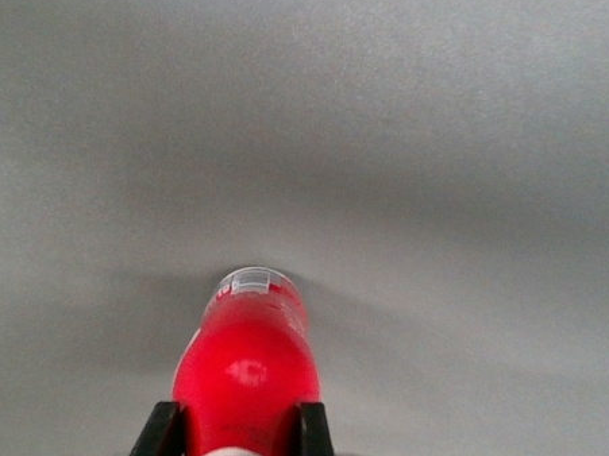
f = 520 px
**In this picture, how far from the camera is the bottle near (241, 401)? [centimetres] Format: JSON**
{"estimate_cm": 13.7}

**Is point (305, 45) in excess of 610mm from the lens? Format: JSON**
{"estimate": false}

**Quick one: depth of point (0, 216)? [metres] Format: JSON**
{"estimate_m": 0.263}

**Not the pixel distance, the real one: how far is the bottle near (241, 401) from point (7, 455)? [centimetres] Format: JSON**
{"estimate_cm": 22.2}

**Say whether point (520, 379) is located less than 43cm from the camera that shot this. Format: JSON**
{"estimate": true}

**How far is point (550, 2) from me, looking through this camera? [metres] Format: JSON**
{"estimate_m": 0.275}

